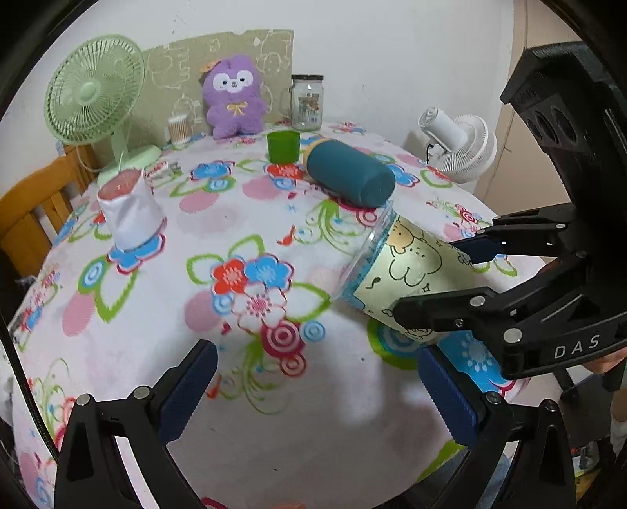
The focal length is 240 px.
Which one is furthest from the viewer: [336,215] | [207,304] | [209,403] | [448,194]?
[448,194]

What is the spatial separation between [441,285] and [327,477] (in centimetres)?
12.4

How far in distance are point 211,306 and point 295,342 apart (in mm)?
71

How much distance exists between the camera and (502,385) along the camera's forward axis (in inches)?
5.01

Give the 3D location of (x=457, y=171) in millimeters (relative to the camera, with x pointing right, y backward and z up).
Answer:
(453, -628, 327)

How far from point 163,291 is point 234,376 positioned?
0.333 ft

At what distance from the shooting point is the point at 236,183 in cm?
30.1

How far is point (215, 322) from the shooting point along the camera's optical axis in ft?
0.53

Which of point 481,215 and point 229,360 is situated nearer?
point 229,360

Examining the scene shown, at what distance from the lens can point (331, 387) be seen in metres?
0.14

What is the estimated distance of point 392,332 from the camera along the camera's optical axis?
0.534ft

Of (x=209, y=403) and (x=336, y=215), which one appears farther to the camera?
(x=336, y=215)

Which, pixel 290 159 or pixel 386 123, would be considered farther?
pixel 386 123

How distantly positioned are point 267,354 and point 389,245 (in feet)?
0.33

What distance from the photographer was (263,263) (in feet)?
0.67

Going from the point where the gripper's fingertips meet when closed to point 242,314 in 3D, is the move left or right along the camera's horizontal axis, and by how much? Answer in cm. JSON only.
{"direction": "left", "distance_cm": 5.3}

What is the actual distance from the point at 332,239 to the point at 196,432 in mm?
196

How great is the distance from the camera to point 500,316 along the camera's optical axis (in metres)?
0.07

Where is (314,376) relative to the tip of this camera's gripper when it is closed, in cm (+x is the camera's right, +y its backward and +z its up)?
(-0.1, -1.0, -2.9)

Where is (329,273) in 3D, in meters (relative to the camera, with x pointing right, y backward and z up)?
(0.011, -0.199, 0.000)

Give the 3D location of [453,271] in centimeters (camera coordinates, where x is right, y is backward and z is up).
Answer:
(7.7, -12.0, 0.1)

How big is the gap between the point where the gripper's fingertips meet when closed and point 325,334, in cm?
3.1

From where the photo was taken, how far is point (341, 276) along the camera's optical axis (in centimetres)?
19.7

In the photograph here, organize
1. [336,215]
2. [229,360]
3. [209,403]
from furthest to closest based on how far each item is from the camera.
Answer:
[336,215], [229,360], [209,403]

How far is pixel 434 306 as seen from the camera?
4.09 inches

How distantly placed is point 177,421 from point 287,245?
0.17m

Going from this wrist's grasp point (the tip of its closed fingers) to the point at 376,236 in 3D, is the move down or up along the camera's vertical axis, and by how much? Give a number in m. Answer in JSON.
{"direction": "up", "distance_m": 0.056}
